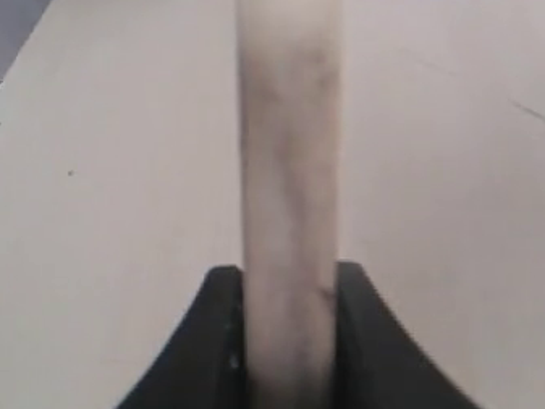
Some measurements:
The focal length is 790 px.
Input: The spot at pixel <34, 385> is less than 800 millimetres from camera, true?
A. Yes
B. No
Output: A. Yes
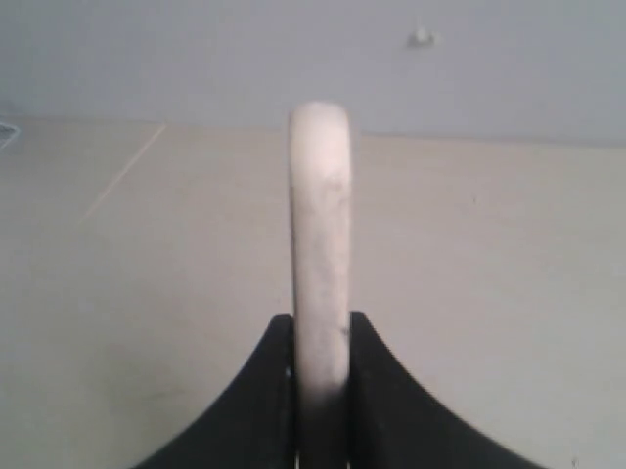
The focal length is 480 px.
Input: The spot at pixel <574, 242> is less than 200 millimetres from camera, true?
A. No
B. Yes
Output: A. No
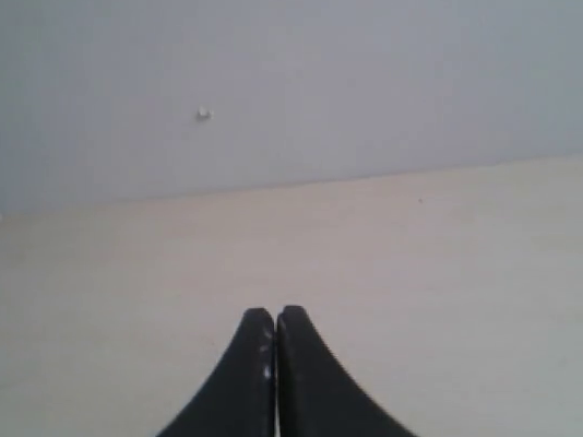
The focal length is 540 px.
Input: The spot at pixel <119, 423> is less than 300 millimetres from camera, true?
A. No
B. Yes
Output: A. No
